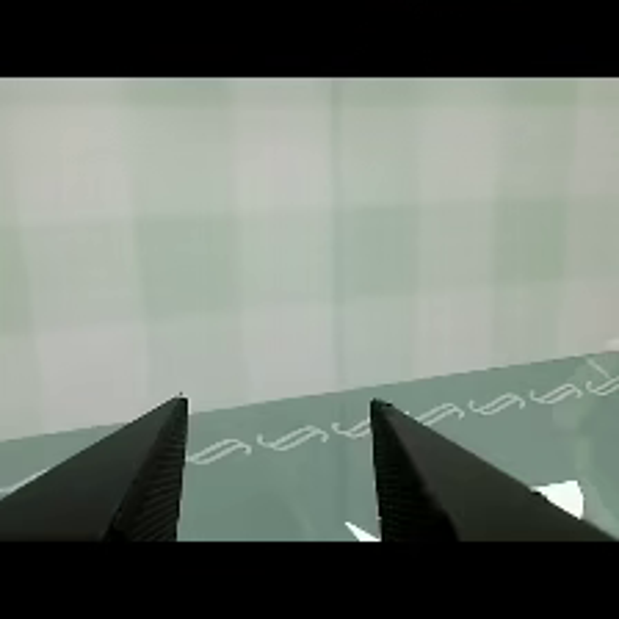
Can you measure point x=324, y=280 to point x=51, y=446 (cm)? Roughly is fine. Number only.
12

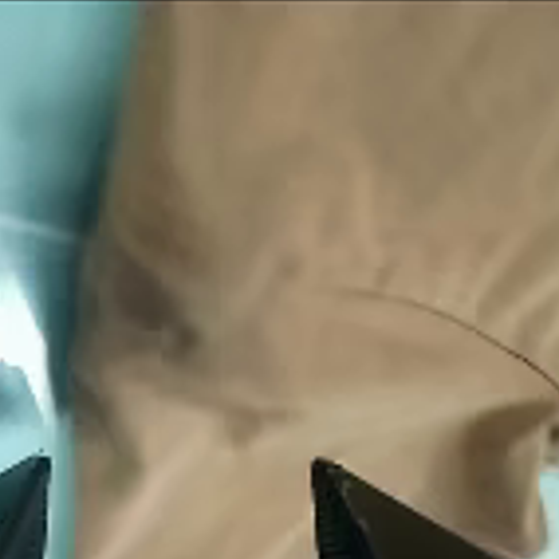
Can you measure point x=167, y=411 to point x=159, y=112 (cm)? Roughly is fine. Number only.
7

